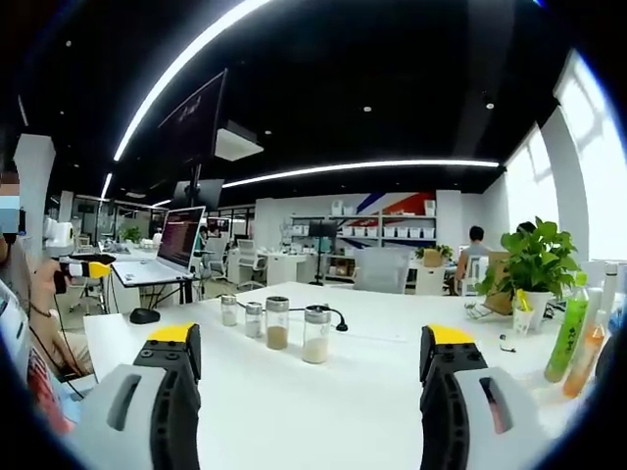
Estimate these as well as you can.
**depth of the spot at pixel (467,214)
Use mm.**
3941 mm.

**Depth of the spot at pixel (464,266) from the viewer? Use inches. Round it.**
77 in.

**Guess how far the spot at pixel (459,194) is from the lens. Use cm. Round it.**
409 cm.

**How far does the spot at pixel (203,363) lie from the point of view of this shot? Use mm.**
313 mm.

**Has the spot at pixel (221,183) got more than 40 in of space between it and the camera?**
Yes.

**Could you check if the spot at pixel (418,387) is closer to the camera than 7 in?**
No.

